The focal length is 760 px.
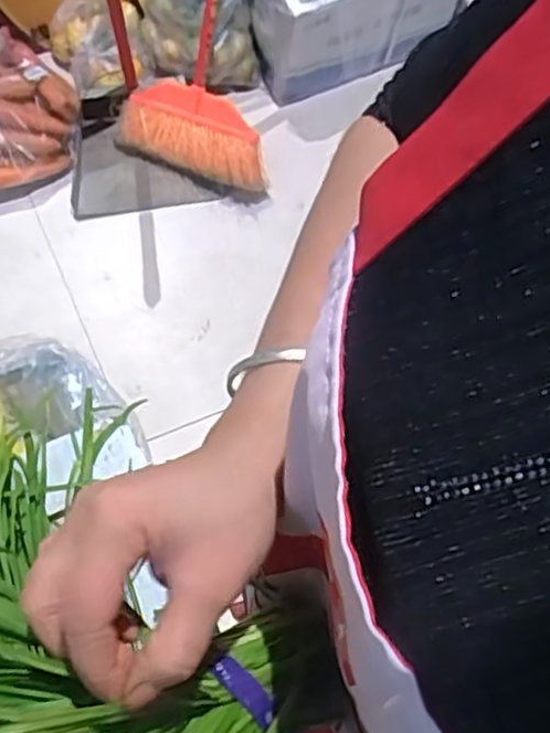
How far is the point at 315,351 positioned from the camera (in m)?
0.263

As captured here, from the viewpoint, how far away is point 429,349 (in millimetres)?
229

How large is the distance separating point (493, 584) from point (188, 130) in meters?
1.538

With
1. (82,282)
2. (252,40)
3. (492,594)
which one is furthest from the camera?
(252,40)

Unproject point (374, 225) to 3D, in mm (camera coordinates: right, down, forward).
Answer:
(31, -44, 257)

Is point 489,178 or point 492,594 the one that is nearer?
point 492,594

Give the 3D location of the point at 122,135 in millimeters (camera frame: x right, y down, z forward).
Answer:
(-333, -487, 1701)

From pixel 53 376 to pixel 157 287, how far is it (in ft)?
1.535

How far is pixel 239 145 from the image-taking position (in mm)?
1622

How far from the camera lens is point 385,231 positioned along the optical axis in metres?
0.253

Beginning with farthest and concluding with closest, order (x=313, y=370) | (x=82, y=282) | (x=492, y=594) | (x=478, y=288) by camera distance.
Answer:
(x=82, y=282)
(x=313, y=370)
(x=478, y=288)
(x=492, y=594)

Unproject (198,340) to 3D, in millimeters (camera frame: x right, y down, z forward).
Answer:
(-157, -47, 1547)

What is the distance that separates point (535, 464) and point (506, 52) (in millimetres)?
111

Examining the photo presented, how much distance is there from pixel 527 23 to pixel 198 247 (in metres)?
1.449

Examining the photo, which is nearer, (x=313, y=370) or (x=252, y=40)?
(x=313, y=370)

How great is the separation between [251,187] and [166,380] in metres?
0.446

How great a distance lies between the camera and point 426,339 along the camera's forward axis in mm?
231

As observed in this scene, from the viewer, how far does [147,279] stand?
158.8 centimetres

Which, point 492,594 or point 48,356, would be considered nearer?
point 492,594

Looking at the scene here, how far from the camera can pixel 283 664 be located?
322 millimetres

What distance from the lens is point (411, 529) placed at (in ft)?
0.711

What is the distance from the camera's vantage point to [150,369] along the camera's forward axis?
150.7cm
